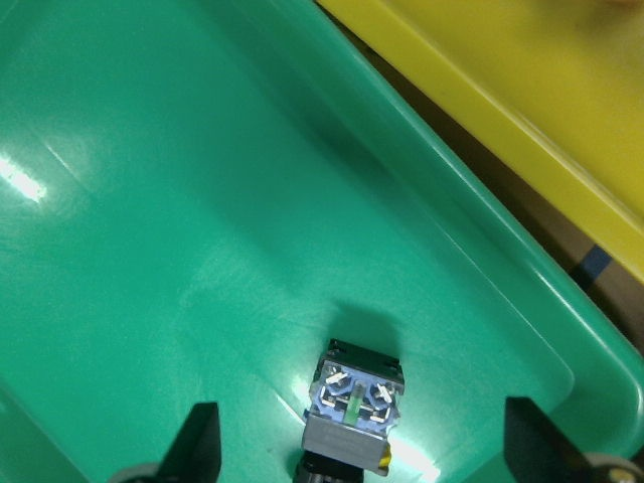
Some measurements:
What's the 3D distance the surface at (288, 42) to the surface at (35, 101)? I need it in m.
0.122
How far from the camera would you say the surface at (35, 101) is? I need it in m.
0.212
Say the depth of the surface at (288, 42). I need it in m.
0.183
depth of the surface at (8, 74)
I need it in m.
0.212
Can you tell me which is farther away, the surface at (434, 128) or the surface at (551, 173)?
surface at (434, 128)
